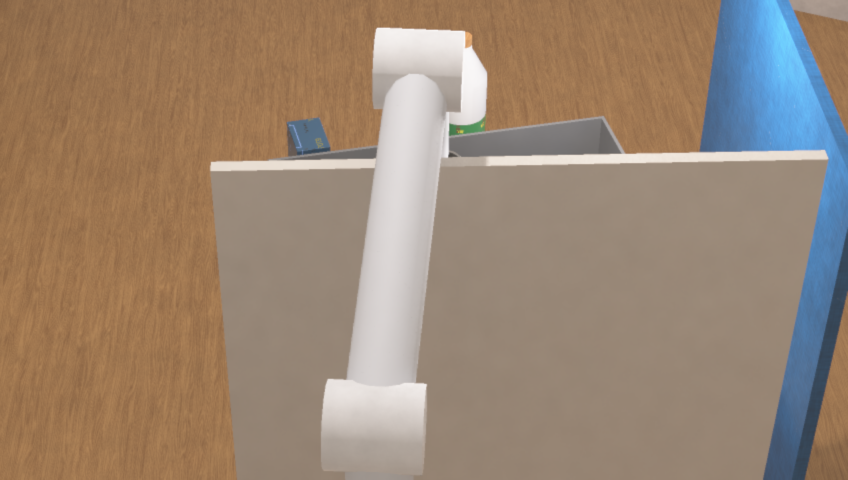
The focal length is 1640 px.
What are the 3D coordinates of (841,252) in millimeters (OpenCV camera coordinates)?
(563, 17, 2213)

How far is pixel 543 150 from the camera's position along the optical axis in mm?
2905

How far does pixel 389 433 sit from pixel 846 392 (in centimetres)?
240.6

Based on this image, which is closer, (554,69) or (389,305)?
(389,305)

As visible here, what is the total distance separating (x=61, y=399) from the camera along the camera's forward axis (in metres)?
3.881

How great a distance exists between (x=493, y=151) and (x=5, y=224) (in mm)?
1965

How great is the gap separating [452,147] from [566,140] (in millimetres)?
209

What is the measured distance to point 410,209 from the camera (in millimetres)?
1919

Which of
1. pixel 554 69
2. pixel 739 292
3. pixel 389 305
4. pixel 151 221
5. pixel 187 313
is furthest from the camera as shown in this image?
pixel 554 69

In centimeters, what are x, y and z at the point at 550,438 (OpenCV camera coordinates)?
(18.6, 29.1, 240.7)

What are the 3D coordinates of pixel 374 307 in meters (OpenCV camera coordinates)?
(-0.056, 0.076, 1.856)

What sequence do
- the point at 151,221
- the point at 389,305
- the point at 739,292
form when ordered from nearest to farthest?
the point at 389,305
the point at 739,292
the point at 151,221

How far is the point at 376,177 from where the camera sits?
6.433ft

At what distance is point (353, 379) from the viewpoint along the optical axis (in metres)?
1.823

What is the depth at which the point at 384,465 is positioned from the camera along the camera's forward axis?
178.8 cm

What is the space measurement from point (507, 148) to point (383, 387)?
3.755ft

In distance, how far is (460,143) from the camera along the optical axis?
9.356 feet

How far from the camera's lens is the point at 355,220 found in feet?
7.005

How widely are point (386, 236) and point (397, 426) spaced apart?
0.797 ft

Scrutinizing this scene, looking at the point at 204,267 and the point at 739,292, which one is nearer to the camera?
the point at 739,292

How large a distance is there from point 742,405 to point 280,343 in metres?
0.679

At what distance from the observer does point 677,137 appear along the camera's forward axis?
4750 mm

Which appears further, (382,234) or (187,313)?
(187,313)
